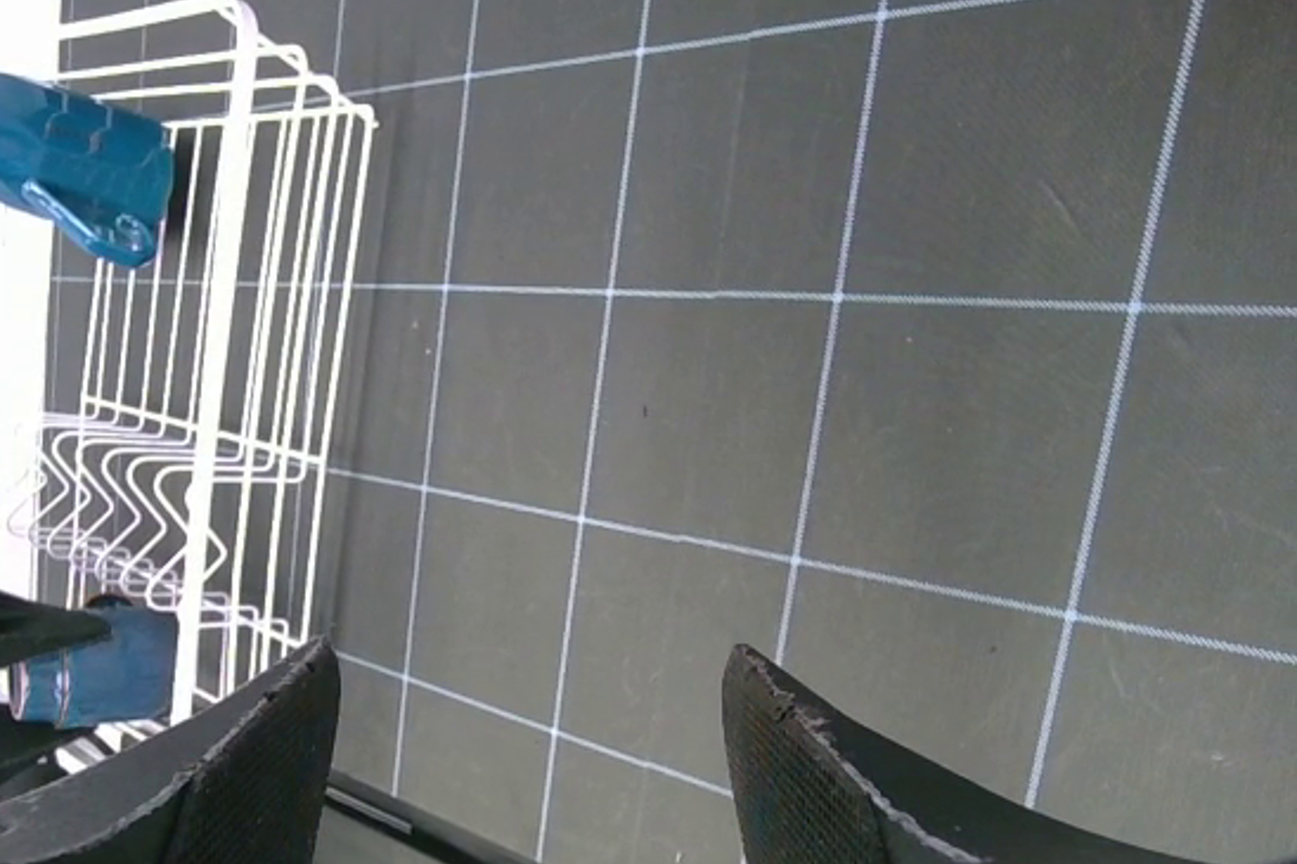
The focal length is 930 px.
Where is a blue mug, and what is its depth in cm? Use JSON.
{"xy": [86, 164], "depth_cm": 55.6}
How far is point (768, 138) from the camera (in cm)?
38.8
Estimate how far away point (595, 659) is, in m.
0.452
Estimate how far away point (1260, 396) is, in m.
0.297
